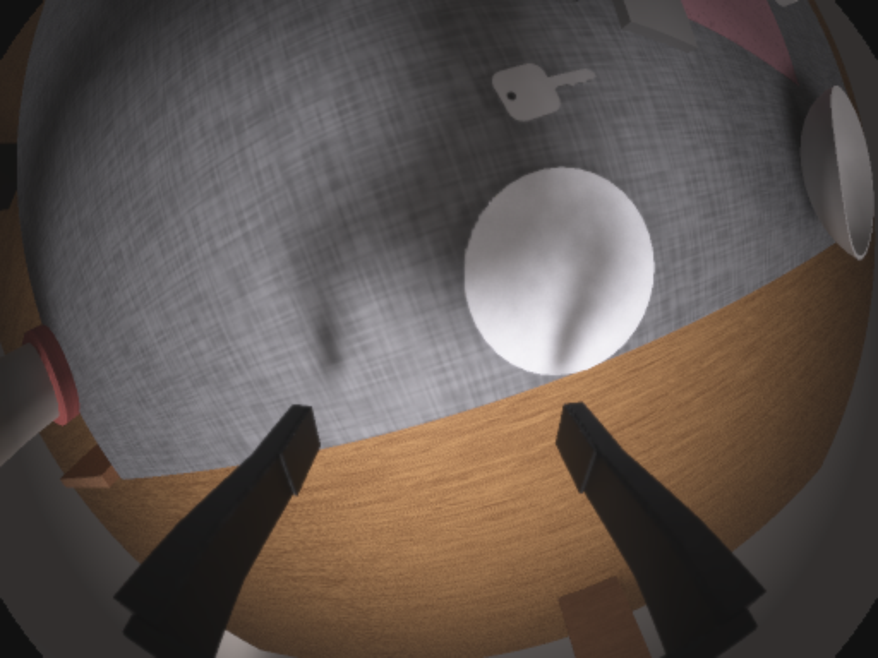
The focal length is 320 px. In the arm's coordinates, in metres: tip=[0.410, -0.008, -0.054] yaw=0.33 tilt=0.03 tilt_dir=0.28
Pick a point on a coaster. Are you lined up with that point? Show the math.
Coaster: at (558, 271)
Going straight down, the gripper lands at: (435, 388)
Error right in the picture ~ 0.049 m
Error up in the picture ~ 0.053 m
Picture right, in the arm's axes = (cos(yaw), sin(yaw)) = (cos(0.33), sin(0.33)) = (0.946, 0.324)
Picture up, in the arm's axes = (-sin(yaw), cos(yaw)) = (-0.324, 0.946)
Move = error right * picture right + error up * picture up = 0.049 * (0.946, 0.324) + 0.053 * (-0.324, 0.946) = (0.029, 0.066) m
New position = tip + move = (0.410, -0.008) + (0.029, 0.066) = (0.439, 0.058) m
Distance to move = sqrt(0.029**2 + 0.066**2) = 0.072 m
Lined up (within 0.02 m)? 0.072 >= 0.02, so no
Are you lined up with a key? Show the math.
Key: at (532, 91)
Going straight down, the gripper lands at: (435, 388)
Error right in the picture ~ 0.038 m
Error up in the picture ~ 0.127 m
Picture right, in the arm's axes = (cos(yaw), sin(yaw)) = (cos(0.33), sin(0.33)) = (0.946, 0.324)
Picture up, in the arm's axes = (-sin(yaw), cos(yaw)) = (-0.324, 0.946)
Move = error right * picture right + error up * picture up = 0.038 * (0.946, 0.324) + 0.127 * (-0.324, 0.946) = (-0.005, 0.132) m
New position = tip + move = (0.410, -0.008) + (-0.005, 0.132) = (0.405, 0.124) m
Distance to move = sqrt((-0.005)**2 + 0.132**2) = 0.132 m
Lined up (within 0.02 m)? 0.132 >= 0.02, so no
